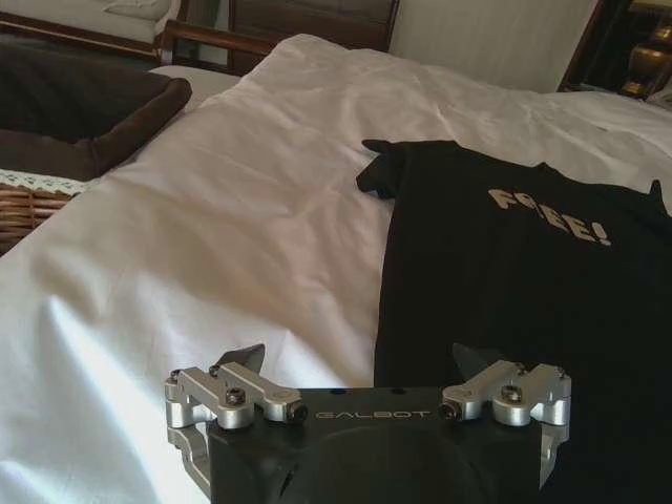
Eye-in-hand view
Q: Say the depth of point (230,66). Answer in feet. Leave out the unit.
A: 10
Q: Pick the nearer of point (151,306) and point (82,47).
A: point (151,306)
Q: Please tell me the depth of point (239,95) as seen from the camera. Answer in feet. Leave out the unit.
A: 2
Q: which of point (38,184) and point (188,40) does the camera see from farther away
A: point (188,40)
